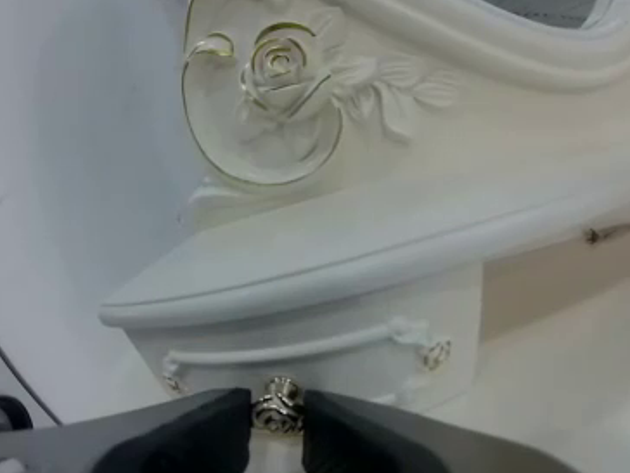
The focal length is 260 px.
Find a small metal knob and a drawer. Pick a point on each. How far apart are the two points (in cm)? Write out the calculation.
Small metal knob: at (277, 404), depth ≈ 8.5 cm
Drawer: at (305, 347), depth ≈ 8.8 cm
Offset in the image plane ≈ 2.3 cm
Depth offset = 8.8 − 8.5 = 0.3 cm
Straight-line distance = √(offset in the image plane² + depth offset²) = √(2.3² + 0.3²) = 2.3 cm
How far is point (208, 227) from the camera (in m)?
0.230
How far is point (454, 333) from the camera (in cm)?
8.3
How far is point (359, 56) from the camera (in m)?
0.155
